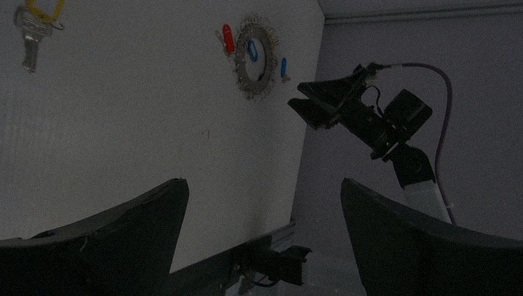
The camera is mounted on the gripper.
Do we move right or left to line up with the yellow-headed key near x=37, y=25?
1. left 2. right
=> 1
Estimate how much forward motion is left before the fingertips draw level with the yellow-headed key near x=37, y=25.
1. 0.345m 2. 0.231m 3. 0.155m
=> 3
